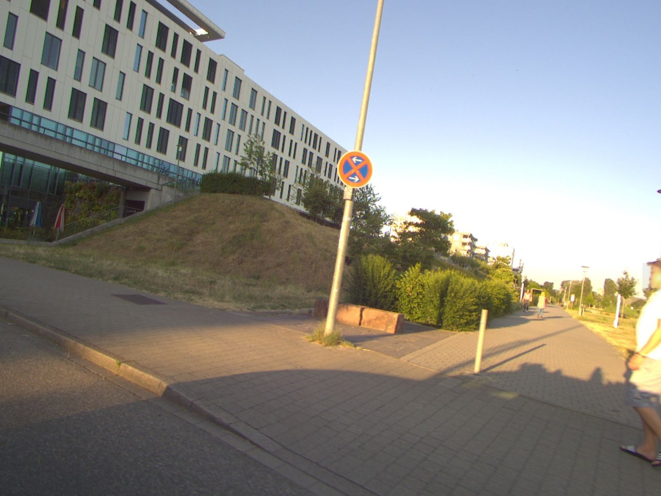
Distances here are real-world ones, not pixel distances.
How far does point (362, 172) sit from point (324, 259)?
13.9m

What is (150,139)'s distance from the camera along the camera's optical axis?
4491 cm

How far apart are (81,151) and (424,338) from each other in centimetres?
2786

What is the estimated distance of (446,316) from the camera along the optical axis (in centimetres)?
1054

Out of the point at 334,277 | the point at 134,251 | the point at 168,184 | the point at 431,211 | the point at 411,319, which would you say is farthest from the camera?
the point at 431,211

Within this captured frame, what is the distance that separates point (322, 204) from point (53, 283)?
2389 centimetres

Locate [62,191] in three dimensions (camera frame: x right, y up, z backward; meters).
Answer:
(-24.60, 5.00, -37.84)

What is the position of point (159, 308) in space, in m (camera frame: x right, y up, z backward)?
(-3.23, -1.10, -7.70)

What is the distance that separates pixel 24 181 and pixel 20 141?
21.0 meters

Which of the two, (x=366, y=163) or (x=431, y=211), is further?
(x=431, y=211)

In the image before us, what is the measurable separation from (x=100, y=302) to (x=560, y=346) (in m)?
11.0

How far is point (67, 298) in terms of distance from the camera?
24.7 feet

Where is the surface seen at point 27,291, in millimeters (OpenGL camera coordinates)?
(-5730, -789, -7767)

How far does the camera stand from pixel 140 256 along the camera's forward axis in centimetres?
2148

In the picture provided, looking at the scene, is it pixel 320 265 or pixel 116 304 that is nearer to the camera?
pixel 116 304

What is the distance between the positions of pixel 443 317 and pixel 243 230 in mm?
16452

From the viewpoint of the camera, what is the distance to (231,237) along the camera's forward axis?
77.2 ft

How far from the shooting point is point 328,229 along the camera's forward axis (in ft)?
107

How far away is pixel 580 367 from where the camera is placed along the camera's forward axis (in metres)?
7.75

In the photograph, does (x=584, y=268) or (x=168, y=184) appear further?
(x=168, y=184)

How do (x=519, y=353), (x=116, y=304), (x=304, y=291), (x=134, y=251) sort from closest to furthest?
(x=116, y=304) → (x=519, y=353) → (x=304, y=291) → (x=134, y=251)

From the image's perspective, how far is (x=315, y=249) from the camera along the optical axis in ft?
72.1

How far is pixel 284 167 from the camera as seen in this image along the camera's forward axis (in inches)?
2613
